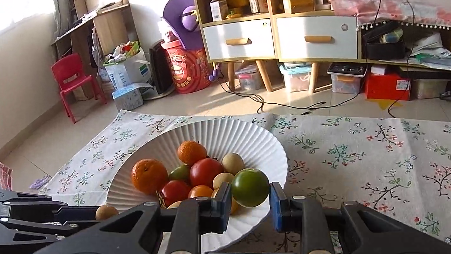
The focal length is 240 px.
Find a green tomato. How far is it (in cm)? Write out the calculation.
Position in the image: (250, 187)
Edge pixels: (250, 168), (250, 207)
Size in the image = 207 - 168 = 39 px
Actual size ≈ 2.4 cm
Distance = focal length * actual size / size in the image = 240 * 2.4 / 39 = 14.8 cm
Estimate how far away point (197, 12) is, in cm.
107.1
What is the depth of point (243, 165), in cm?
26.7
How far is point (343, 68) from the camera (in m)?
1.015
